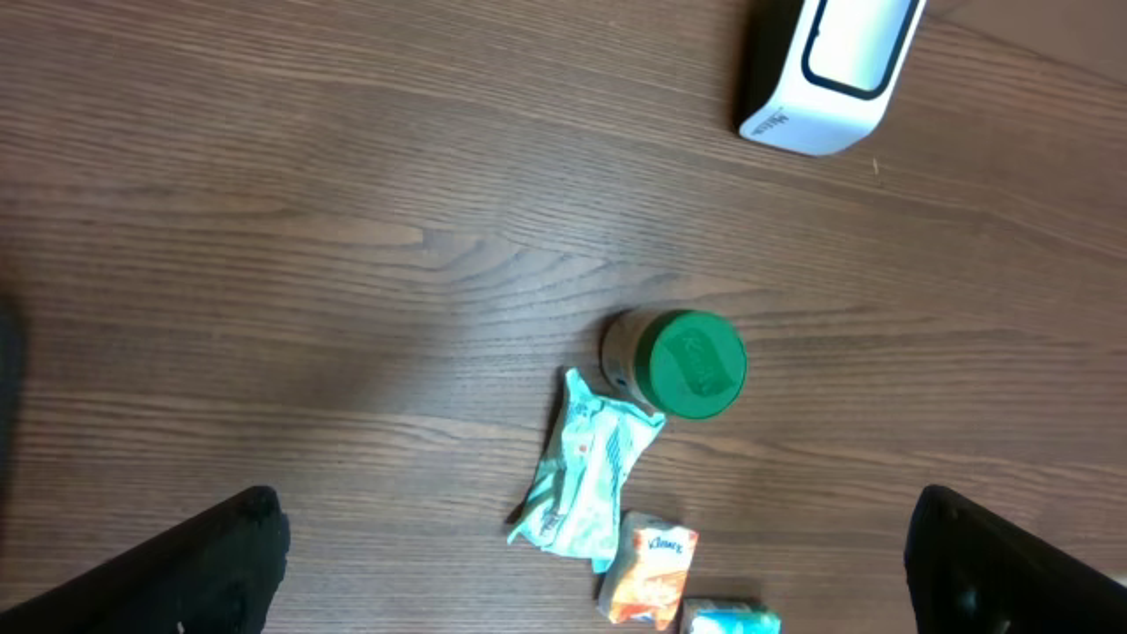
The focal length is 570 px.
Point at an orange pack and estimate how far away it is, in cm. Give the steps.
Location: (643, 583)
Edge pixels: (614, 564), (683, 584)
Size in the image = √((683 − 614)² + (584 − 564)²) = 72 px
True size ≈ 5.2 cm
Depth = focal length × true size / size in the image = 570 × 5.2 / 72 = 41.2 cm
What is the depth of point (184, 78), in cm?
33.5
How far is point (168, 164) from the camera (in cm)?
33.5
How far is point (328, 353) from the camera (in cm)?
36.2
